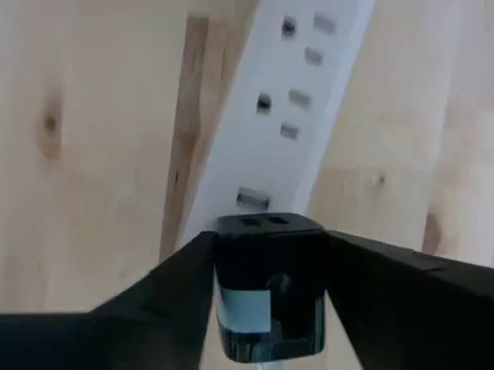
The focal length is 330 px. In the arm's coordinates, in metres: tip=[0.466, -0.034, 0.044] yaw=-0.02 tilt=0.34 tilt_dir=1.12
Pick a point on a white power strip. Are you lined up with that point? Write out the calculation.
White power strip: at (245, 152)
Going straight down, the gripper lands at: (266, 242)
Offset right in the image: about -0.004 m
Offset up in the image: about 0.030 m
Image right, in the arm's axes = (cos(yaw), sin(yaw)) = (cos(-0.02), sin(-0.02)) = (1.000, -0.020)
Image up, in the arm's axes = (-sin(yaw), cos(yaw)) = (0.020, 1.000)
Move = offset right * image right + offset up * image up = -0.004 * (1.000, -0.020) + 0.030 * (0.020, 1.000) = (-0.003, 0.030) m
Goal = tip + move = (0.466, -0.034) + (-0.003, 0.030) = (0.463, -0.004) m
Distance to move = sqrt((-0.003)^2 + 0.030^2) = 0.030 m
Lined up (within 0.02 m)? 0.030 >= 0.02, so no
